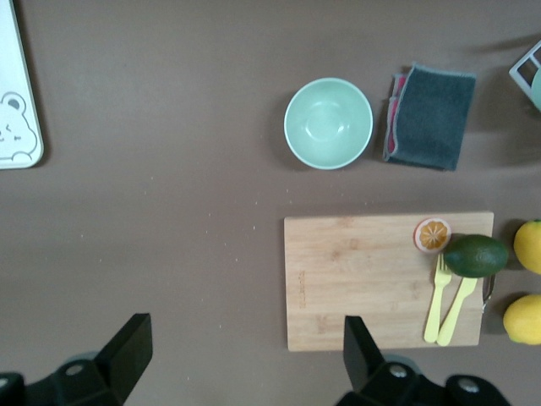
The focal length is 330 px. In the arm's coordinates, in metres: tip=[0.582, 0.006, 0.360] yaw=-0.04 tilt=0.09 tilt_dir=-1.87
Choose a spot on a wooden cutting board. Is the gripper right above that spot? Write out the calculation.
Wooden cutting board: pixel (357, 266)
Spot straight below the gripper: (268, 196)
Error right in the image: about 0.144 m
Error up in the image: about -0.112 m
Image right, in the arm's axes = (cos(yaw), sin(yaw)) = (cos(-0.04), sin(-0.04)) = (0.999, -0.040)
Image up, in the arm's axes = (-sin(yaw), cos(yaw)) = (0.040, 0.999)
Move = error right * image right + error up * image up = 0.144 * (0.999, -0.040) + (-0.112) * (0.040, 0.999) = (0.139, -0.118) m
Goal = tip + move = (0.582, 0.006) + (0.139, -0.118) = (0.721, -0.112) m
Length of the move = sqrt(0.139^2 + (-0.118)^2) = 0.182 m
Lined up (within 0.02 m)? 0.182 >= 0.02, so no
